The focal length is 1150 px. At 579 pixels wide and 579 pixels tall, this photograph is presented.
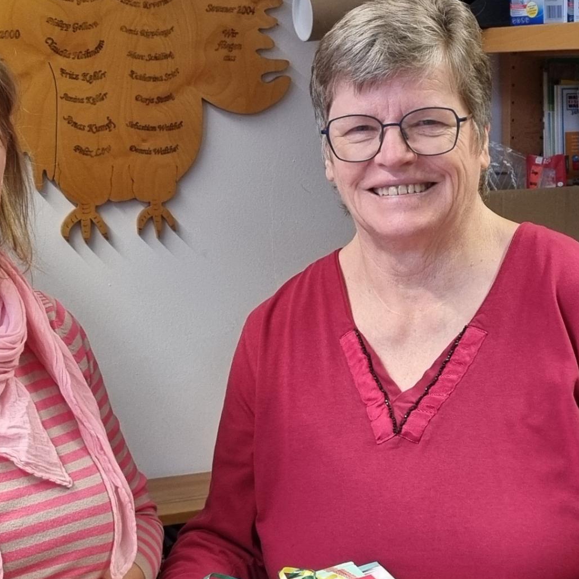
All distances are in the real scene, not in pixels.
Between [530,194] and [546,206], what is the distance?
0.05m

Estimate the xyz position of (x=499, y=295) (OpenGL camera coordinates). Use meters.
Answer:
(0.29, -0.01, -1.55)

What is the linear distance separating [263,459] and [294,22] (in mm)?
1133

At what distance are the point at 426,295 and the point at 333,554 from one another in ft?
1.23

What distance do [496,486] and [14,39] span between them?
1.35 metres

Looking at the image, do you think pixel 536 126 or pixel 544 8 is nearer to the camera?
pixel 544 8

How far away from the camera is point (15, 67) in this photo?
2273 millimetres

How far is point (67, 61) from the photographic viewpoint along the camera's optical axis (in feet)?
7.59

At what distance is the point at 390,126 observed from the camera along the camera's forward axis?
1.51 m

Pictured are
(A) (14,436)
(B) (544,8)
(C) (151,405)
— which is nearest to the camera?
(A) (14,436)

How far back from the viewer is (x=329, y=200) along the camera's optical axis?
2.57m

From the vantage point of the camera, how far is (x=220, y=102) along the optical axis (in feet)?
7.96

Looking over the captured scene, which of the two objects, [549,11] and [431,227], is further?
[549,11]

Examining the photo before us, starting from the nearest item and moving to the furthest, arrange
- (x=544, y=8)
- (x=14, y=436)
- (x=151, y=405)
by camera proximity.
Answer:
1. (x=14, y=436)
2. (x=544, y=8)
3. (x=151, y=405)

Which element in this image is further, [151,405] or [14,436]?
[151,405]

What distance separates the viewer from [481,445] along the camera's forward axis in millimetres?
1475

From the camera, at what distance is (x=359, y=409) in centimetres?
155

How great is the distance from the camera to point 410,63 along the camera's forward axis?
1501mm

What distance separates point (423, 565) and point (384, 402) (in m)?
0.22

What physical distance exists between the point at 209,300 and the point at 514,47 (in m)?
0.85

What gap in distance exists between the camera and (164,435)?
2510mm

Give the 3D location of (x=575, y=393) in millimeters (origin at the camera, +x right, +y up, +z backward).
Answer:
(380, -138, -1497)

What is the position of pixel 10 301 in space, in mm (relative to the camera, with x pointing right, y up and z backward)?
(-366, -16, -1551)
